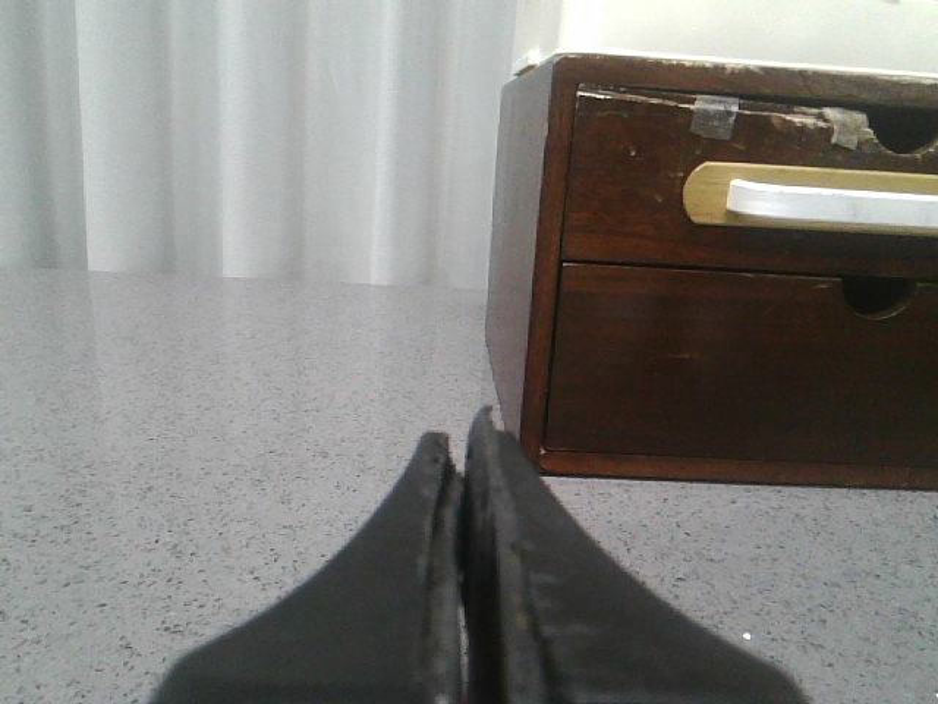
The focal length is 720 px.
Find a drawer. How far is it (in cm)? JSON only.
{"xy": [679, 363], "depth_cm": 36.6}
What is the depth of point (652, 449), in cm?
37.9
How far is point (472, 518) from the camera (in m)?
0.101
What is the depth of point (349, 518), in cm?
33.0
